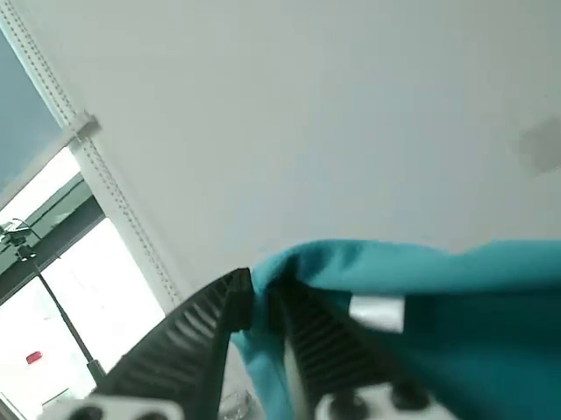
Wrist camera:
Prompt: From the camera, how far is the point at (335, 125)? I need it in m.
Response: About 0.575 m.

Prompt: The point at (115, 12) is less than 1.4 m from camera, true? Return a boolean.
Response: True

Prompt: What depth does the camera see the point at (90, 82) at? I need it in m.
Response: About 0.744 m.

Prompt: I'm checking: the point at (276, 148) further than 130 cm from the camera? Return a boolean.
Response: False

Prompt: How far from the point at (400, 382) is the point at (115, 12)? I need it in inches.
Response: About 30.8 in.

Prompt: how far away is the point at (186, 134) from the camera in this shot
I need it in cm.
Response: About 68.2 cm.

